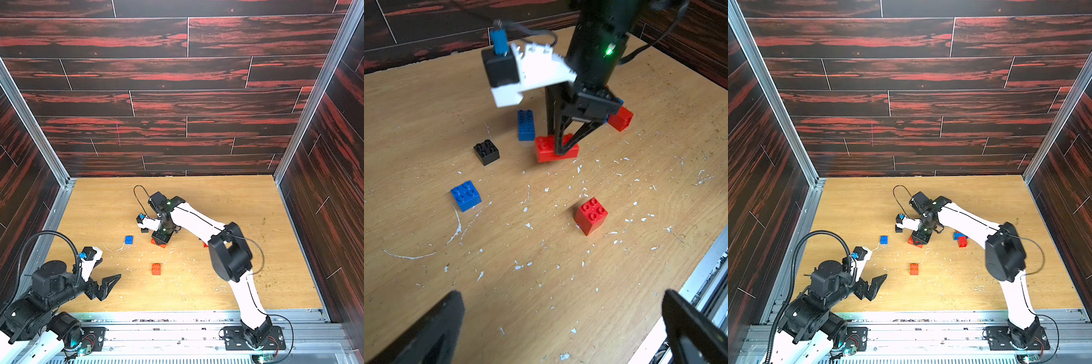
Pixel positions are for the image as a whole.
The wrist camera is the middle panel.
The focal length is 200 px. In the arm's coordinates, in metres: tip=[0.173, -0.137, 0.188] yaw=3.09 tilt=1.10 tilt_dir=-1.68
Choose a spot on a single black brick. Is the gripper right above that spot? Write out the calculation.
Single black brick: pixel (486, 152)
Spot straight below the gripper: (539, 325)
Gap right in the picture ≈ -0.103 m
Gap up in the picture ≈ 0.233 m
Picture right, in the arm's axes = (cos(yaw), sin(yaw)) = (cos(3.09), sin(3.09)) = (-0.999, 0.052)
Picture up, in the arm's axes = (-sin(yaw), cos(yaw)) = (-0.052, -0.999)
Move = gap right × picture right + gap up × picture up = -0.103 × (-0.999, 0.052) + 0.233 × (-0.052, -0.999) = (0.091, -0.238) m
New position = tip + move = (0.173, -0.137) + (0.091, -0.238) = (0.264, -0.375) m
Distance to move = √(0.091² + (-0.238)²) = 0.255 m
Lined up (within 0.02 m)? 0.255 ≥ 0.02, so no
